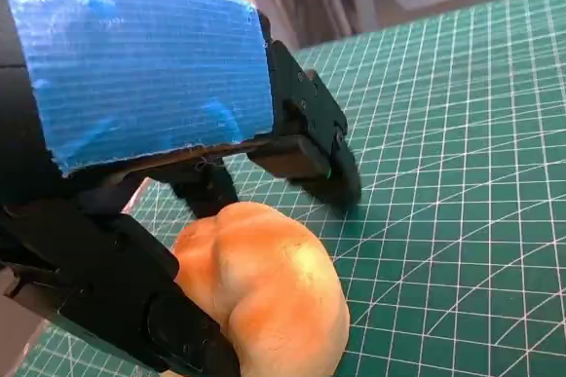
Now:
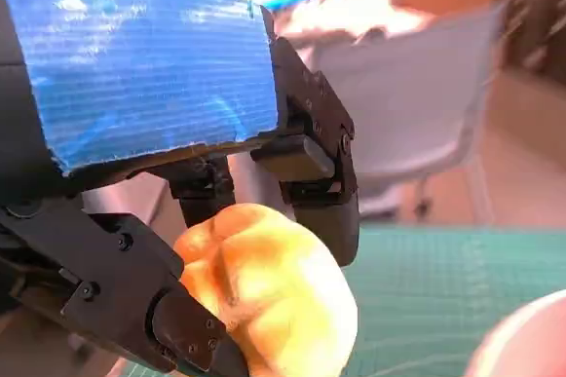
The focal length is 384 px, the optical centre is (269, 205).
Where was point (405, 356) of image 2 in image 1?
[494, 164]
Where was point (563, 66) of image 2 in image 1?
out of view
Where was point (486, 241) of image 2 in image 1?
out of view
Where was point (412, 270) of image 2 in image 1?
[501, 44]
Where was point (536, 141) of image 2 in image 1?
out of view
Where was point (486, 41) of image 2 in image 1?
out of view
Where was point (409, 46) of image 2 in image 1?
out of view
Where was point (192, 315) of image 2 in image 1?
on the gripper
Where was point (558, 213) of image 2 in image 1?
out of view
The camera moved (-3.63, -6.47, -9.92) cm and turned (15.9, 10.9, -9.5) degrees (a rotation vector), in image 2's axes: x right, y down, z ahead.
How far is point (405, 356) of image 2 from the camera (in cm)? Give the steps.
Same point in image 1: (494, 164)
Lens distortion: small
With the camera's turn undone = (494, 164) rotated by (-15.9, -10.9, 9.5) degrees = (403, 300)
Parallax in y = 300 - 356 = -56 px
Pixels from centre = 300 - 205 = 95 px
Depth = (focal length × move down - pixels from centre × move ahead) / parallax = (384 × (-6.47) - 95 × (-9.92)) / (-56) = (-2484.48 - (-942.4)) / (-56) = -1542.08 / (-56) = 27.5 cm
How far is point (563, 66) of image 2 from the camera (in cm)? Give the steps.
Same point in image 1: out of view, so can't triangulate
Estimated depth ≈ 225.4 cm
